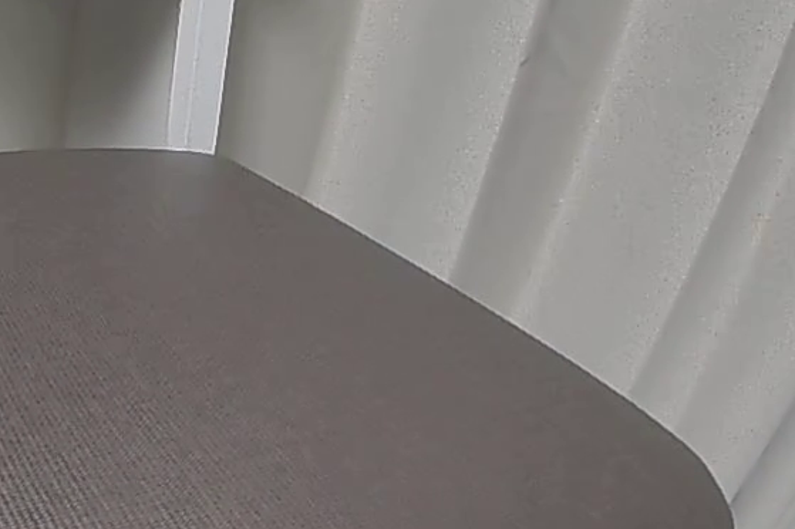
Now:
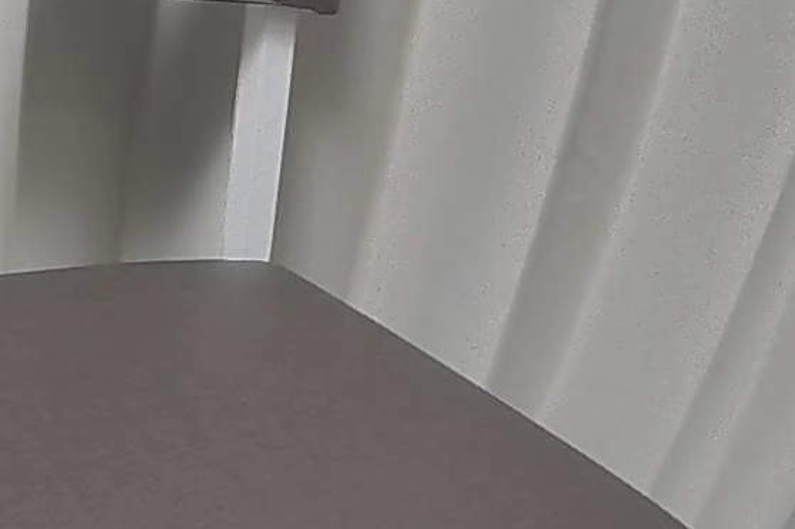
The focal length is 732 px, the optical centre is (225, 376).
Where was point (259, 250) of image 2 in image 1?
[207, 139]
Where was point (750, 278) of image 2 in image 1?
[726, 196]
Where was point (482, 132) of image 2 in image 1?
[449, 31]
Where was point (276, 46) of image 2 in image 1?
out of view
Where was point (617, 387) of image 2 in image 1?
[585, 308]
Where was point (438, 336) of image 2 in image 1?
[398, 247]
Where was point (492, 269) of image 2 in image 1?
[456, 175]
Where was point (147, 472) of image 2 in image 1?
[49, 342]
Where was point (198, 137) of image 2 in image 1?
[145, 28]
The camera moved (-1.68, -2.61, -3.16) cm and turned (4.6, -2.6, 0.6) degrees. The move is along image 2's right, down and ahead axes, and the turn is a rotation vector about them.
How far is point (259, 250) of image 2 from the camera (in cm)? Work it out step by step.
In image 1: (207, 139)
Lens distortion: small
With the camera's turn undone = (207, 139) rotated by (-4.6, 2.6, -0.6) degrees = (238, 202)
Parallax in y = 202 - 250 = -48 px
Pixels from centre = 202 - 376 = -174 px
Depth = (focal length * move down - pixels from centre * move ahead) / parallax = (732 * (-2.61) - (-174) * (-3.16)) / (-48) = (-1910.52 - 549.84) / (-48) = -2460.36 / (-48) = 51.3 cm
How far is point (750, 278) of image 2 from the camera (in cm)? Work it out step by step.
In image 1: (726, 196)
Lens distortion: too large to triangulate
Estimated depth: about 53.3 cm
